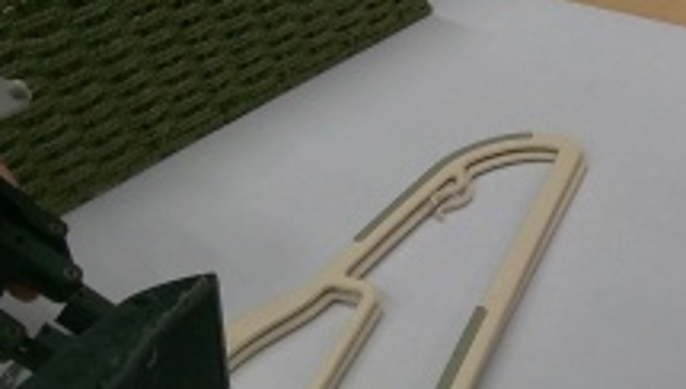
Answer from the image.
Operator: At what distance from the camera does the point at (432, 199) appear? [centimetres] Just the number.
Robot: 35.9
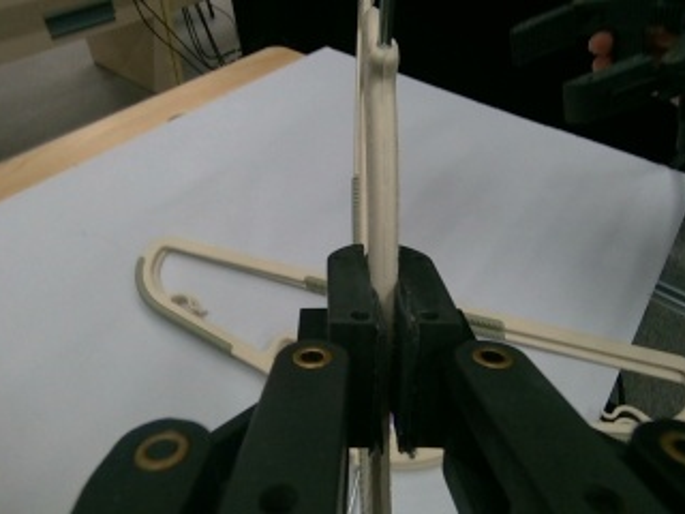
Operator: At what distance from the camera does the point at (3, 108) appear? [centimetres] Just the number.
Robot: 164.5
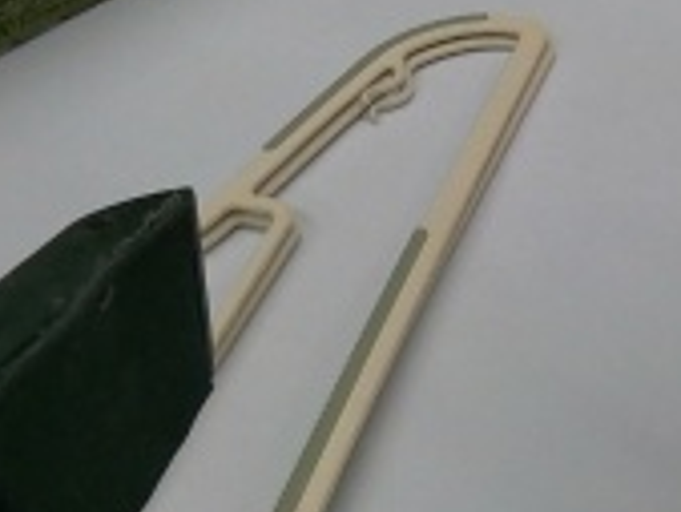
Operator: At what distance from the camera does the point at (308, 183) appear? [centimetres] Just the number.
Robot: 34.3
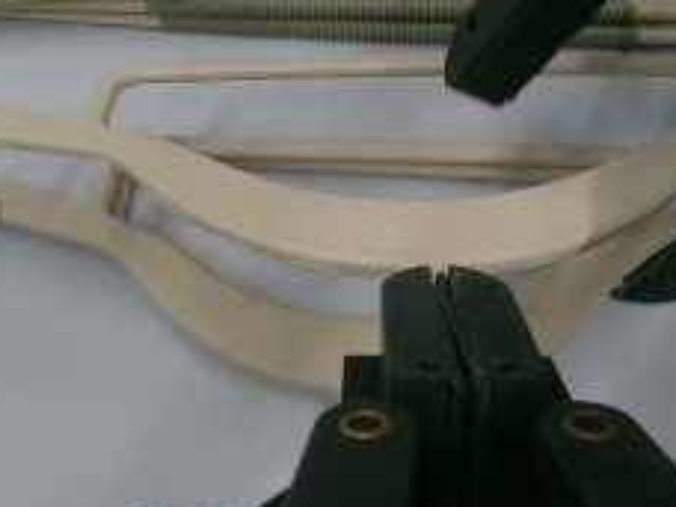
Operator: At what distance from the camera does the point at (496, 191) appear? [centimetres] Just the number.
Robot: 18.1
